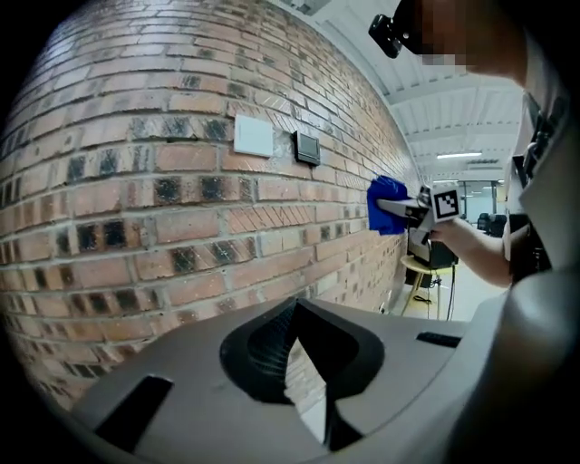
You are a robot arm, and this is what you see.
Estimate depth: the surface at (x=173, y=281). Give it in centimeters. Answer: Close to 19.2 centimeters.
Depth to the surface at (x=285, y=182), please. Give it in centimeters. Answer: Close to 32.6 centimeters.
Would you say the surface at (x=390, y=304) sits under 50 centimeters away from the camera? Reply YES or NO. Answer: NO
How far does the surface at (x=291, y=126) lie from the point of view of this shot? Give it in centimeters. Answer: It's about 32.1 centimeters away.
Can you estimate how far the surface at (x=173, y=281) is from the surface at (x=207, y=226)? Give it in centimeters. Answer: Straight line: 12.0 centimeters.
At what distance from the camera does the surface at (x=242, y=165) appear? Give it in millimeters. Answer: Around 257 millimeters.
